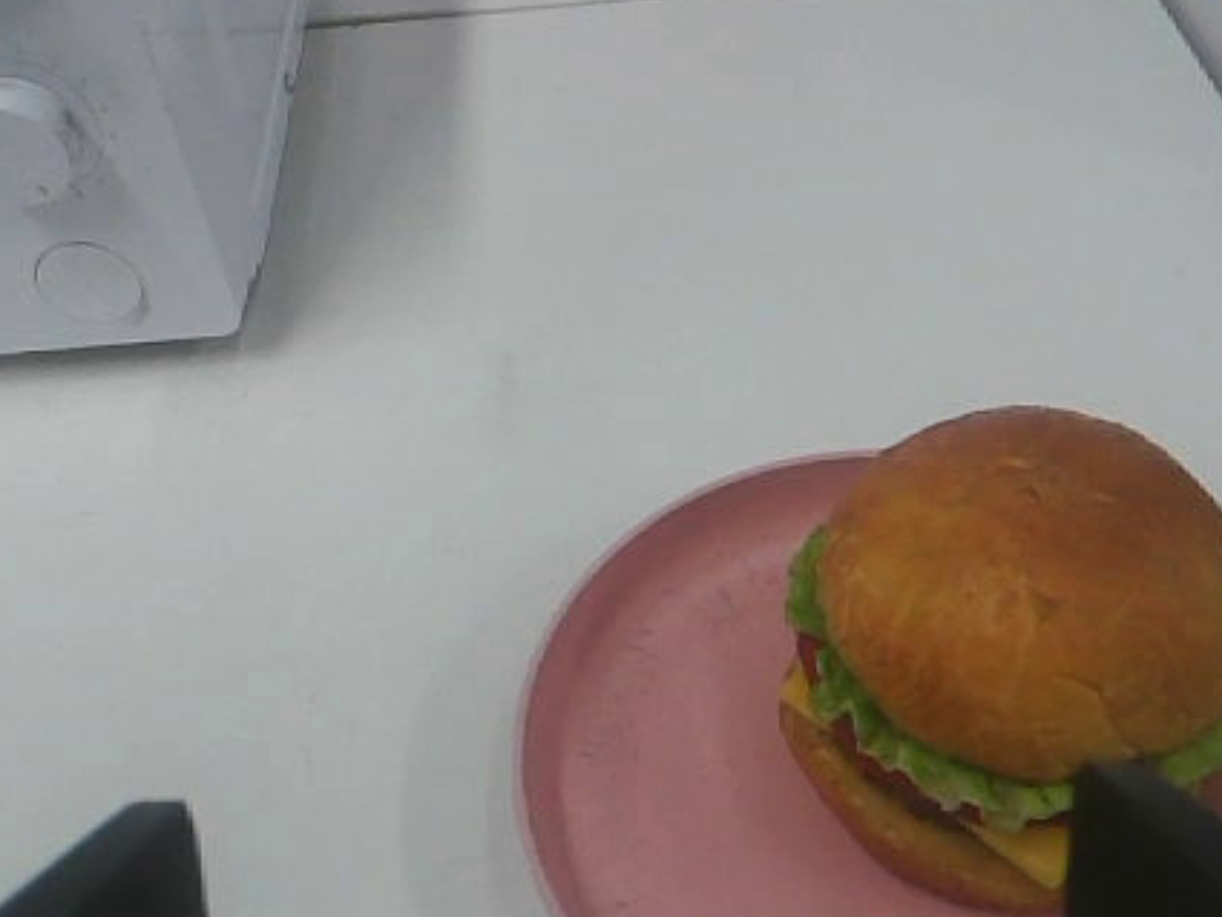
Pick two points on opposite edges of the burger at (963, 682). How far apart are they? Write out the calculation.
Real size ≈ 12.1 cm
Endpoints: (824, 798), (1201, 486)
Apparent size = √((1201 − 824)² + (798 − 486)²) = 489 px
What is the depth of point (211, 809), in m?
0.412
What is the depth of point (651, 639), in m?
0.428
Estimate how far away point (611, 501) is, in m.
0.482
